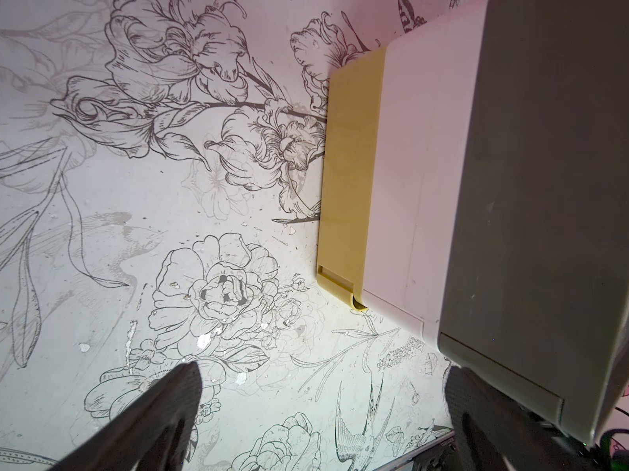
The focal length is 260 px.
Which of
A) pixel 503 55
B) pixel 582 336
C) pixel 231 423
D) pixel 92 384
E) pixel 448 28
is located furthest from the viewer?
pixel 231 423

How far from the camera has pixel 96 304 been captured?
19.4cm

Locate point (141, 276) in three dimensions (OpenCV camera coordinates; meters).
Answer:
(-0.129, 0.029, 0.204)

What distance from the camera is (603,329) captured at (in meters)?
0.097

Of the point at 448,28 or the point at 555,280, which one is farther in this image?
the point at 448,28

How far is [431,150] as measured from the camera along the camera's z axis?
15.9 cm

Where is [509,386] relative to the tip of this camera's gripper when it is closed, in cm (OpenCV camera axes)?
(9.1, 2.0, 2.9)

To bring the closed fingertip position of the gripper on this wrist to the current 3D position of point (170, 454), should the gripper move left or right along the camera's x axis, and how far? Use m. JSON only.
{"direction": "left", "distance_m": 0.046}

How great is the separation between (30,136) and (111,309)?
0.371 feet

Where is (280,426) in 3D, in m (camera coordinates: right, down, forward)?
(-0.037, 0.199, 0.299)

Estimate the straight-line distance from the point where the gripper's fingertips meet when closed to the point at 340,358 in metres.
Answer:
0.250

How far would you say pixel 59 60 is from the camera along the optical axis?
162 millimetres

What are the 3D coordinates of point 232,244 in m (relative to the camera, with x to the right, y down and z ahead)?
(-0.071, 0.007, 0.235)

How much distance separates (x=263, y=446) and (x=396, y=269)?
24.6 cm

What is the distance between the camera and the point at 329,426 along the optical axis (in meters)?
0.339

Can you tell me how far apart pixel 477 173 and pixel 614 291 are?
0.070m

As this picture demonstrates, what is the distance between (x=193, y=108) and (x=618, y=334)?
0.855ft

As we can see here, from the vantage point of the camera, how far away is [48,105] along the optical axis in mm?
163

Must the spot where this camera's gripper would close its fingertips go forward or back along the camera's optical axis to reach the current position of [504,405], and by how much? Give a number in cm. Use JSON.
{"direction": "back", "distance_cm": 2.1}

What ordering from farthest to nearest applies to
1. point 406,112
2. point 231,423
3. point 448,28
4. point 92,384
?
1. point 231,423
2. point 92,384
3. point 406,112
4. point 448,28

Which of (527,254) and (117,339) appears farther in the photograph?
(117,339)

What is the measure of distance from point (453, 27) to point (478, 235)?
0.368ft

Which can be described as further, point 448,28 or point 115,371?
point 115,371

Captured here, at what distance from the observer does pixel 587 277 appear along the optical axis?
0.100 meters

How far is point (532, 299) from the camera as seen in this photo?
116 mm

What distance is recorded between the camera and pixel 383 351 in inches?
14.51

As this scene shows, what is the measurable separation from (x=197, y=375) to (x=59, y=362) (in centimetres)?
17.0
